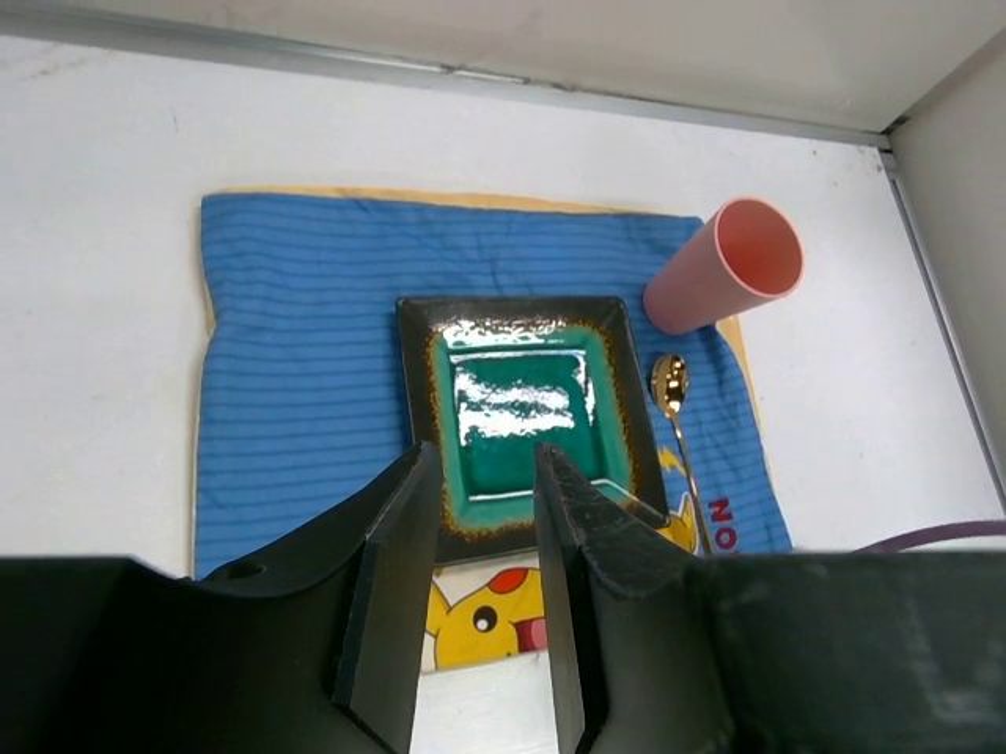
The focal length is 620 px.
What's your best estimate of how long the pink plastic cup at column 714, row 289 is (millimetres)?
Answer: 134
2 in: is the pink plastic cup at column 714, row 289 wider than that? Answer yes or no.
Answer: yes
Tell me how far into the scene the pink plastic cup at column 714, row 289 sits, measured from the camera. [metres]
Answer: 0.487
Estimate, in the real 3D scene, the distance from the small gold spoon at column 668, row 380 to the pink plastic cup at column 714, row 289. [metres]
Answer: 0.100
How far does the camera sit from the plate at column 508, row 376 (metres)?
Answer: 0.508
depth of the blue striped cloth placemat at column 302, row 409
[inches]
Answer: 17.8
